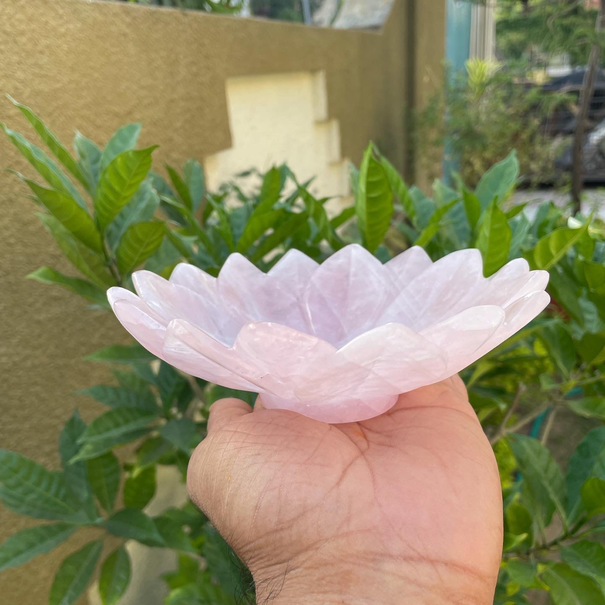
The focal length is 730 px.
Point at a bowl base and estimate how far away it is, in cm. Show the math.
Pixel: (332, 408)
Endpoints: (262, 405), (390, 408)
Apparent size = sqrt((390 - 262)^2 + (408 - 405)^2) = 128 px
Physical size: about 4.8 cm
Distance from the camera = focal length * physical size / apparent size = 730 * 4.8 / 128 = 27.4 cm
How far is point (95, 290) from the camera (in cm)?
35.3
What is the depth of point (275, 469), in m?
0.272
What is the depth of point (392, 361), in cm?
24.3
